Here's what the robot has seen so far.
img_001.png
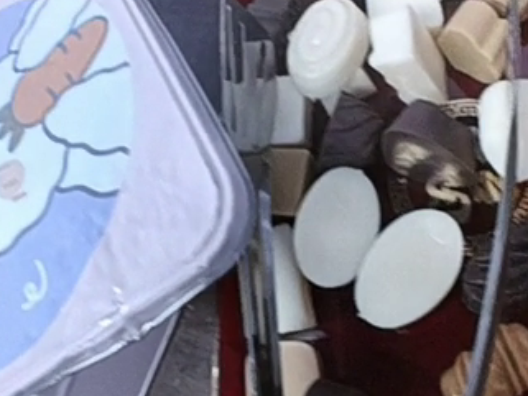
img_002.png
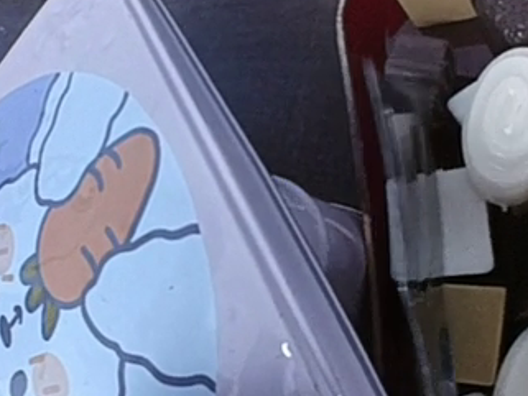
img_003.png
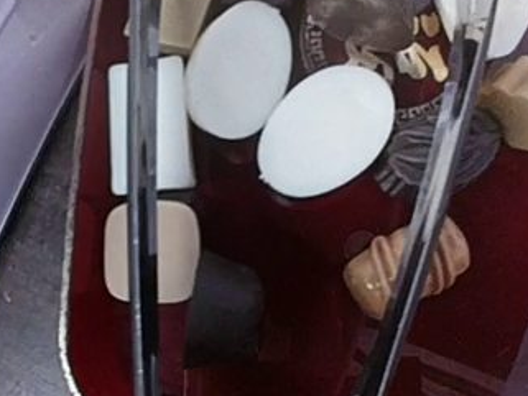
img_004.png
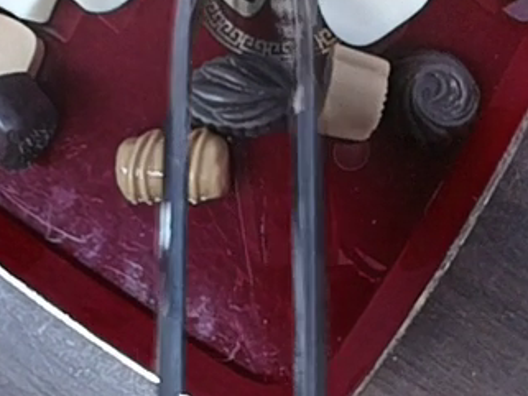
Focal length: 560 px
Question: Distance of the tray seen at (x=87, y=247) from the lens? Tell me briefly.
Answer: Somewhere near 16.8 cm.

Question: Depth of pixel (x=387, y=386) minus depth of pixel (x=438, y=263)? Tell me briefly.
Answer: By about 2.2 cm.

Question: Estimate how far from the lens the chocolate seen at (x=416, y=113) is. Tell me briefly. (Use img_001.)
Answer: Close to 16.3 cm.

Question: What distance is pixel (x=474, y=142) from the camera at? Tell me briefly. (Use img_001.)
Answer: 17.7 cm.

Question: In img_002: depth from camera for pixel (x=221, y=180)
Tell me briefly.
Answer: It's about 10.4 cm away.

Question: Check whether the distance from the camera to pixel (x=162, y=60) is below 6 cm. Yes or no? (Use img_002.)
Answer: no

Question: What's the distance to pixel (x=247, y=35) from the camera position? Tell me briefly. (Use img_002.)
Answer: Looks like 21.2 cm.

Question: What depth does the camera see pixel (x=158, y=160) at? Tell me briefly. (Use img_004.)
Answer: About 14.8 cm from the camera.

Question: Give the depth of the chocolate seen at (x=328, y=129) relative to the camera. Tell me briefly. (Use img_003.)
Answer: It's about 14.0 cm away.

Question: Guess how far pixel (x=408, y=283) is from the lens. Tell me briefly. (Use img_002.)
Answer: That's 13.2 cm.

